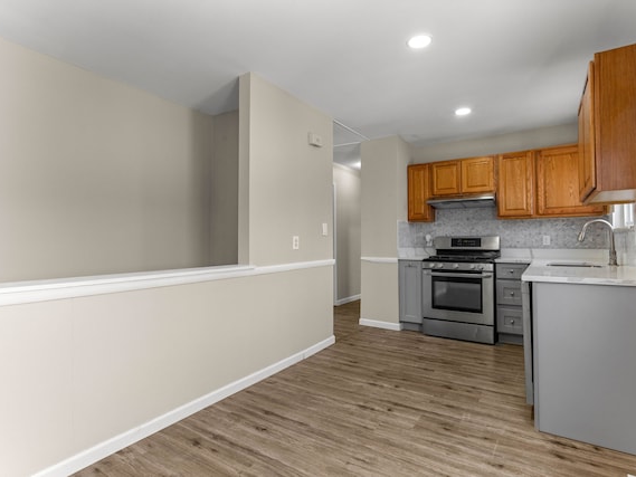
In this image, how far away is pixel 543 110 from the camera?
3.56 meters

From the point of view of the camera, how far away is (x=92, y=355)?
1.87 meters

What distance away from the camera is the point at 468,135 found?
14.7 feet

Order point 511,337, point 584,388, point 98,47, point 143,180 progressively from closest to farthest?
point 584,388 < point 98,47 < point 143,180 < point 511,337

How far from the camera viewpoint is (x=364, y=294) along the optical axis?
4765 mm

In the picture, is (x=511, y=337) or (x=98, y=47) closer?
(x=98, y=47)

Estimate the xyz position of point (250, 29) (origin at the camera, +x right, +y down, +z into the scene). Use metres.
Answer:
(-0.43, -1.34, 2.24)

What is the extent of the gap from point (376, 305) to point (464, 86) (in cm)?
282

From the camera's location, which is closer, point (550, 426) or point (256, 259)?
point (550, 426)

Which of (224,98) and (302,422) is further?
(224,98)

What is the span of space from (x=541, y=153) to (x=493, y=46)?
2043mm

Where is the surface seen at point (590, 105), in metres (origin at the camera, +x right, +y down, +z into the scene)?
(1.57, -0.77, 1.97)

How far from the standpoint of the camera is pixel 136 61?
265 centimetres

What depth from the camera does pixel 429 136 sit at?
4556mm

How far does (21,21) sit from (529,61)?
135 inches

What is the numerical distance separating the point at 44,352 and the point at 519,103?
13.7ft

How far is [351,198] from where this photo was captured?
21.6 ft

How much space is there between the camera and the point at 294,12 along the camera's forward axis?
2.07 metres

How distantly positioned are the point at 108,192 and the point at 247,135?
4.09 ft

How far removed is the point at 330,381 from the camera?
285cm

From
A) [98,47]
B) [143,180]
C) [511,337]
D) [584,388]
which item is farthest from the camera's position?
[511,337]

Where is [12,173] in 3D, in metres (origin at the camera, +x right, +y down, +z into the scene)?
(-2.04, -0.43, 2.37)

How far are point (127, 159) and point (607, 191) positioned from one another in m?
3.53
